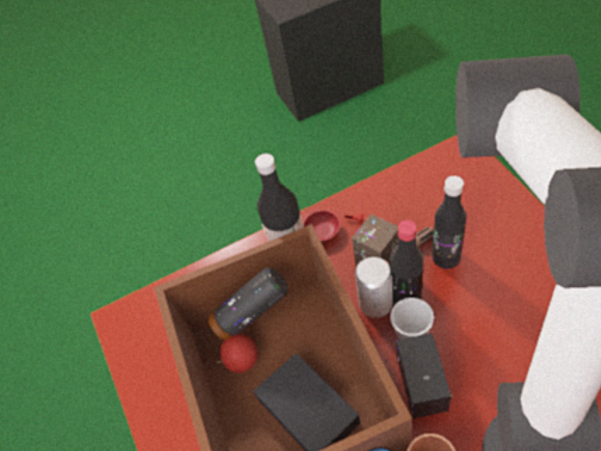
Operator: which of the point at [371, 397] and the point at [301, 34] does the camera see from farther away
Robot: point at [301, 34]
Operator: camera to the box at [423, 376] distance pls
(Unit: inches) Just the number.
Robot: 37.7
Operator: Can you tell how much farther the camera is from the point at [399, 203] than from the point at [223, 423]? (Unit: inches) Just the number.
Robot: 9.6
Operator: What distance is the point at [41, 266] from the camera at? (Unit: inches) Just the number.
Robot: 89.5
